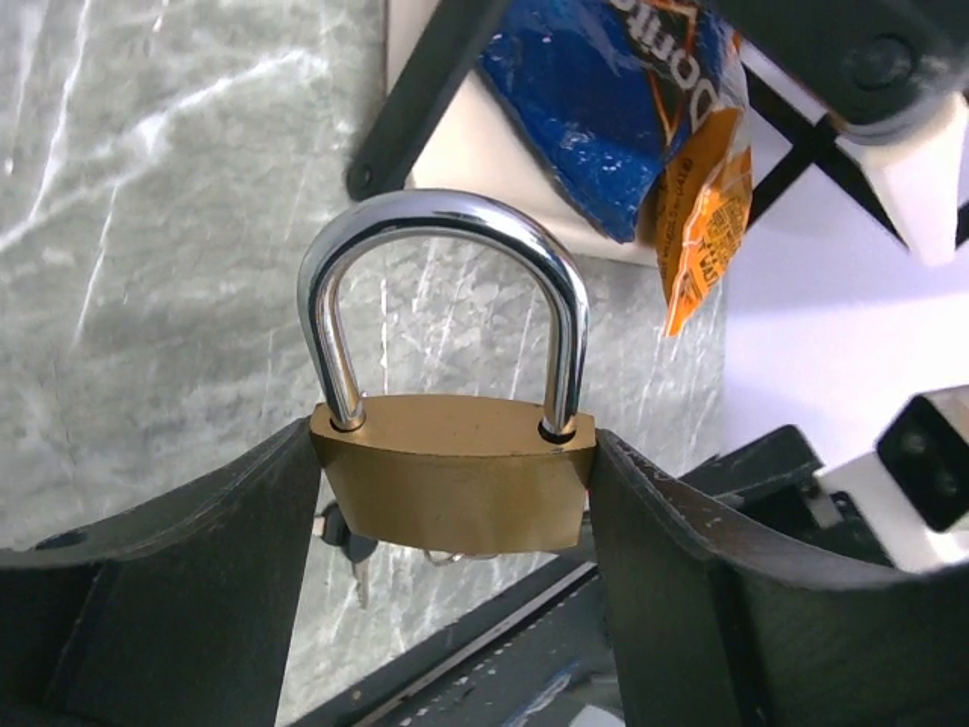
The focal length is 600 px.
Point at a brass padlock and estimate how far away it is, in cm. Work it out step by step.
Position in the image: (473, 476)
Edge pixels: (320, 379), (583, 365)
Apparent span = sqrt((583 - 320)^2 + (379 - 365)^2) = 263 px
Actual span ≈ 5.6 cm
Distance = focal length * actual span / apparent span = 600 * 5.6 / 263 = 12.8 cm
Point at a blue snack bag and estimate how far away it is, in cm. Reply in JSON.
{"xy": [607, 82], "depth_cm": 33.6}
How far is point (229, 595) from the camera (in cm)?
9.0
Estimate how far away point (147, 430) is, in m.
0.221
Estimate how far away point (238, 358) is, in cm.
24.8
